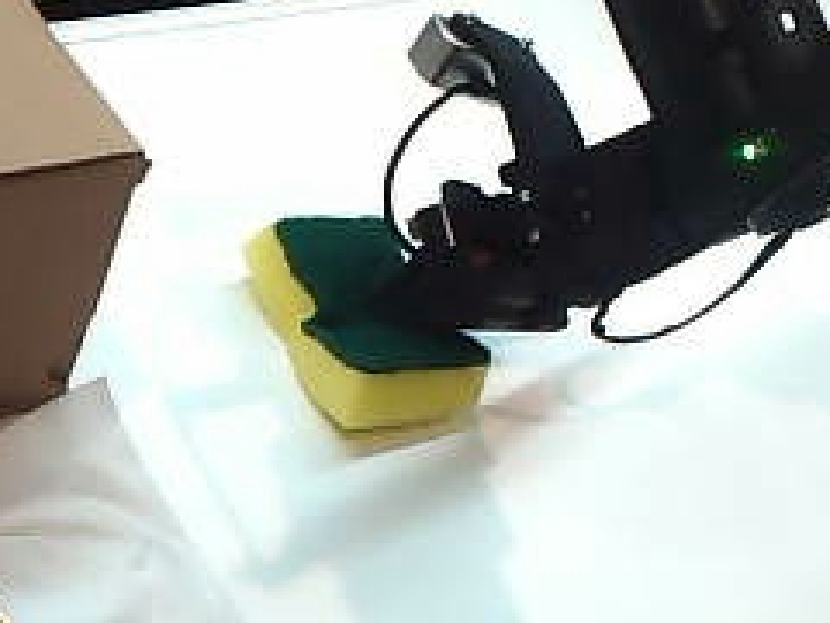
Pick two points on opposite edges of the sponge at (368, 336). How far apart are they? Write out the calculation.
Actual span ≈ 10.6 cm
Edges: (277, 221), (434, 420)
Span in pixels = √((434 − 277)² + (420 − 221)²) = 253 px
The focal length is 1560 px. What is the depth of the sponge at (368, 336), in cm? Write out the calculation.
Depth = focal length × actual span / span in pixels = 1560 × 10.6 / 253 = 65.4 cm
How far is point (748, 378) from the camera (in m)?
0.779
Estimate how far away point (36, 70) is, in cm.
43.0
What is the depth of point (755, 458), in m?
0.735
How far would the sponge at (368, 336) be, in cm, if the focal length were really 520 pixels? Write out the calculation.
Depth = focal length × actual span / span in pixels = 520 × 10.6 / 253 = 21.8 cm
